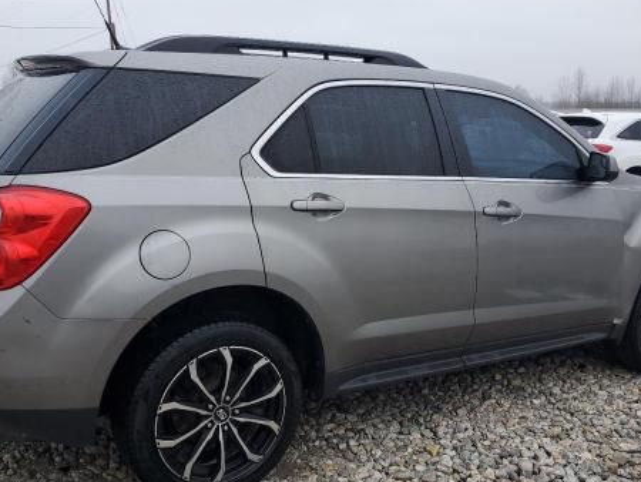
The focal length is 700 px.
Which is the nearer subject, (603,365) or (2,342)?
(2,342)

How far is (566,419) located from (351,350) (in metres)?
1.39

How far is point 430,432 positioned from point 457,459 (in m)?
0.27

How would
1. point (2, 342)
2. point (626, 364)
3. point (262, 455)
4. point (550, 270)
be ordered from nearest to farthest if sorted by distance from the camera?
1. point (2, 342)
2. point (262, 455)
3. point (550, 270)
4. point (626, 364)

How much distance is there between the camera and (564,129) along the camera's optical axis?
3807 mm

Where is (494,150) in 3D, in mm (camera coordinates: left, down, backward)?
(-864, -446, -3522)

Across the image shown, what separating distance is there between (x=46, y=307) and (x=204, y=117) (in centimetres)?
93

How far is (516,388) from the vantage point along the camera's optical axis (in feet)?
13.1

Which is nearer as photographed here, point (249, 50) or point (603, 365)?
point (249, 50)

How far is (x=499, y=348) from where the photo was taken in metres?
3.54

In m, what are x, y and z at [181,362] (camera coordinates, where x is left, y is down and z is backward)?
(0.51, 0.45, -2.55)

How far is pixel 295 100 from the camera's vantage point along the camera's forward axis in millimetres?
2919

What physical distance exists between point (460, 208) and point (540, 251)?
565 millimetres

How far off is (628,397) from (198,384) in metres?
2.57

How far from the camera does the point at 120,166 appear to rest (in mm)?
2501

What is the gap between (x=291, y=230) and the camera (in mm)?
2751

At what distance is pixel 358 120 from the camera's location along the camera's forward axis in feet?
10.2

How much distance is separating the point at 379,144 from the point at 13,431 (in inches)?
73.4

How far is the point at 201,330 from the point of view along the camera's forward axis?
2.61m

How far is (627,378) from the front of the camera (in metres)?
4.17

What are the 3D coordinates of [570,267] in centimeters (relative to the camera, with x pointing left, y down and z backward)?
(-129, 14, -366)

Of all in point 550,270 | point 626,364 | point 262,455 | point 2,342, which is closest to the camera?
point 2,342

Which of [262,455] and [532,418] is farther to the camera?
[532,418]
